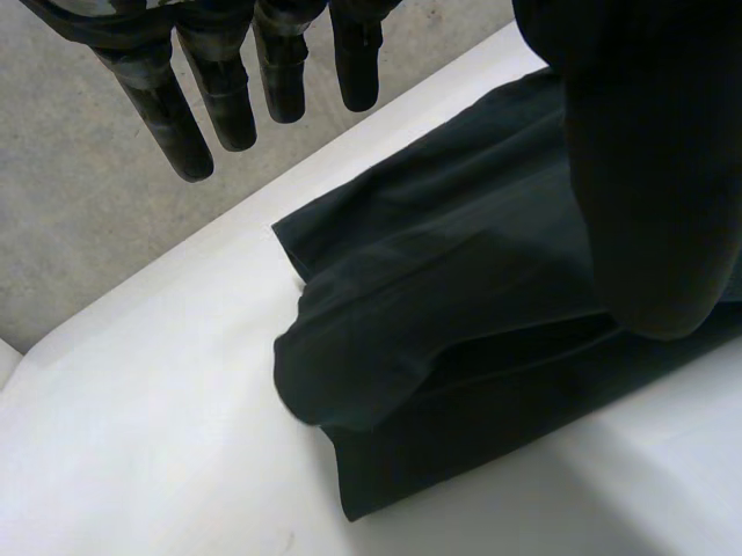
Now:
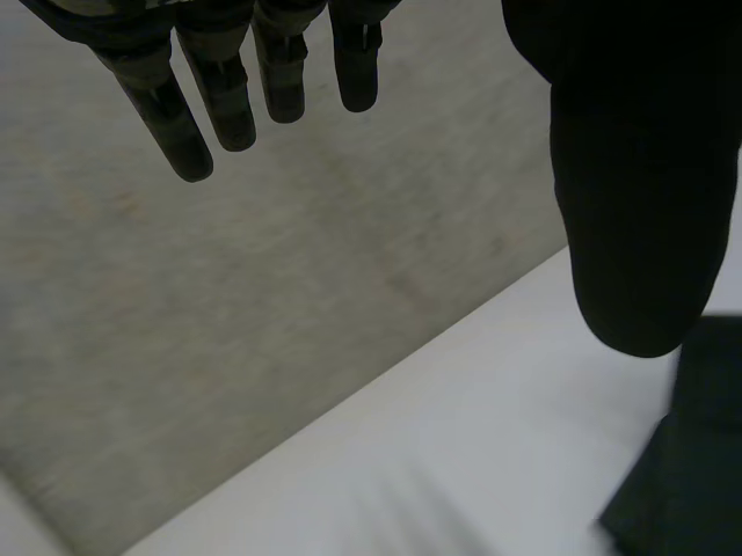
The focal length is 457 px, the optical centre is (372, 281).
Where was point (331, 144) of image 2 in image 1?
out of view
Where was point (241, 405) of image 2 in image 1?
[157, 186]
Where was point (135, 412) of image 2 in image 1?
[35, 190]
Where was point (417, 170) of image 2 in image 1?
out of view
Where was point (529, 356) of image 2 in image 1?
[451, 113]
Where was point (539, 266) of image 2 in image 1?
[477, 46]
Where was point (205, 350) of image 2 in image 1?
[107, 121]
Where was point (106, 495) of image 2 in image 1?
[21, 275]
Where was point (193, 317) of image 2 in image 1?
[85, 81]
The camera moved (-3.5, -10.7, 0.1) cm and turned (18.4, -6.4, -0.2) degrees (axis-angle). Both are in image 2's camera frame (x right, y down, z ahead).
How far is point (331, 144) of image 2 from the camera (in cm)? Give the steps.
In image 1: out of view, so can't triangulate
Estimated depth ≈ 68.8 cm
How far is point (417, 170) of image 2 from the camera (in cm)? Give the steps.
In image 1: out of view, so can't triangulate
Estimated depth ≈ 72.8 cm
